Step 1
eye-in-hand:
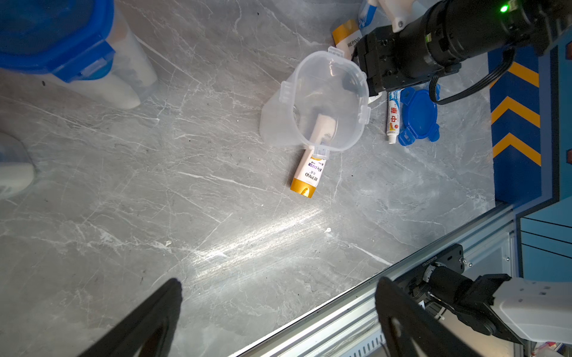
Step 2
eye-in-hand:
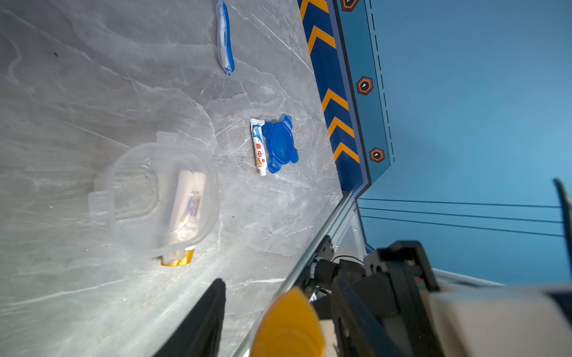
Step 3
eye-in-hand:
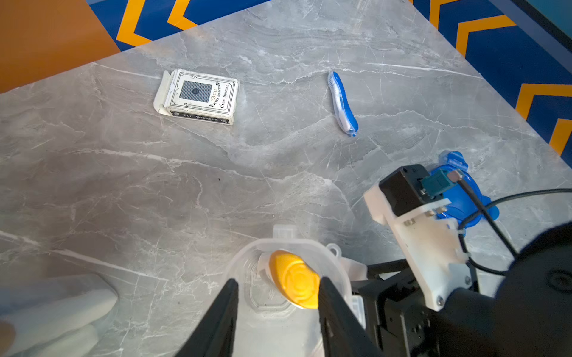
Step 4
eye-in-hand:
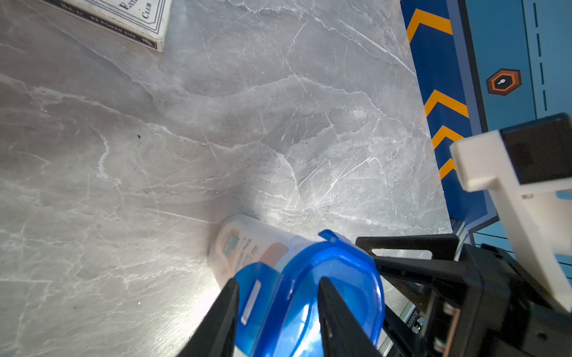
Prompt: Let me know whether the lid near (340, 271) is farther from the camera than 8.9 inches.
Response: No.

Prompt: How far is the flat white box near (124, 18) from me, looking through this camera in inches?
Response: About 6.4 inches.

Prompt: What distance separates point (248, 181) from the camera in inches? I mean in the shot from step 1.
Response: About 11.6 inches.

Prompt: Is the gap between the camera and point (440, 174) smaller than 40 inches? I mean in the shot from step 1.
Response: Yes.

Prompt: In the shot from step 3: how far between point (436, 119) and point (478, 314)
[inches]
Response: About 12.0 inches.

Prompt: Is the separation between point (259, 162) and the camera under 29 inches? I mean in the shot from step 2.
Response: Yes.

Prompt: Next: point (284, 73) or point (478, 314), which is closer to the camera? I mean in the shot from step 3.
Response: Point (478, 314).

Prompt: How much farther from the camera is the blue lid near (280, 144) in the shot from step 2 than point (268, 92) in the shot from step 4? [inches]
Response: 7.1 inches.

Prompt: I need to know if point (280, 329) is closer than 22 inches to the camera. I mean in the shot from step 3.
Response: Yes.

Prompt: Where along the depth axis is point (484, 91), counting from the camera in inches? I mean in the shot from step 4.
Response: About 15.6 inches.

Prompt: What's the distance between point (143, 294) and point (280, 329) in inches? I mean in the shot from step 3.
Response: About 6.1 inches.

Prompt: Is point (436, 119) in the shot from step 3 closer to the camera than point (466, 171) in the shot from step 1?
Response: Yes.

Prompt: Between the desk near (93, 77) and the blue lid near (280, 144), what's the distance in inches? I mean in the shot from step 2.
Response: About 11.6 inches.

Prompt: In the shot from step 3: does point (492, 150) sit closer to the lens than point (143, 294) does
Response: No.

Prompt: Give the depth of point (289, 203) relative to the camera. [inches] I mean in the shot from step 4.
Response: About 10.2 inches.

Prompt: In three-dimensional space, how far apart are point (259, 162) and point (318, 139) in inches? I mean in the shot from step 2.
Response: About 9.6 inches.

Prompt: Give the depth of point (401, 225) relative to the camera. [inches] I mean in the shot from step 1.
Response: About 15.7 inches.

